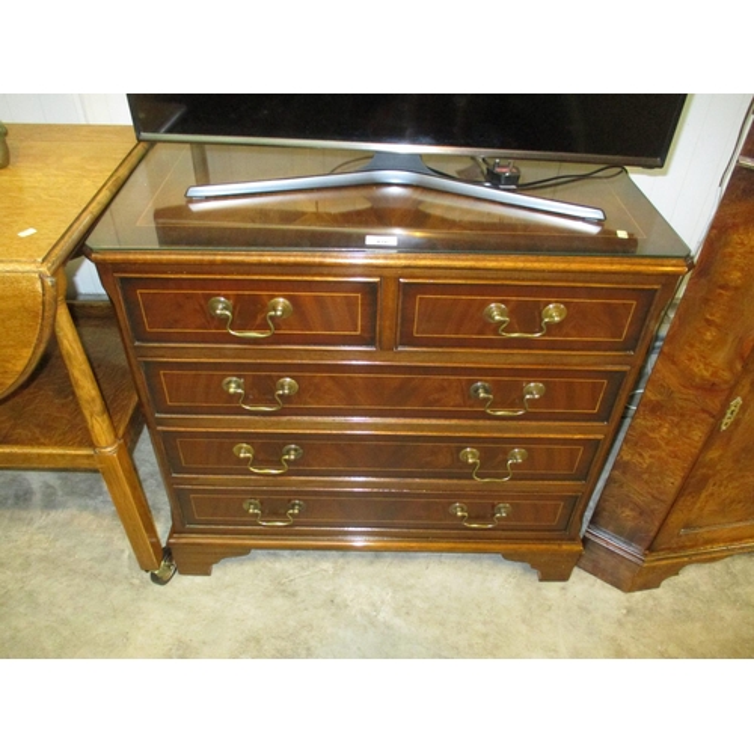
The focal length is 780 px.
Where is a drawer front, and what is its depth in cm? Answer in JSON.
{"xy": [382, 389], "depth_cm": 108.2}
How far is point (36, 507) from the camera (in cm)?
145.6
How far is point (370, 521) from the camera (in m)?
1.270
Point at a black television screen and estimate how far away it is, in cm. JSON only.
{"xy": [427, 121], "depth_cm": 104.0}
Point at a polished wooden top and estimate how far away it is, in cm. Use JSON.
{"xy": [368, 211], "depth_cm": 102.0}
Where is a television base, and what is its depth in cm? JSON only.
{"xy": [397, 177], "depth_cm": 107.2}
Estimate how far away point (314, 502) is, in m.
1.243
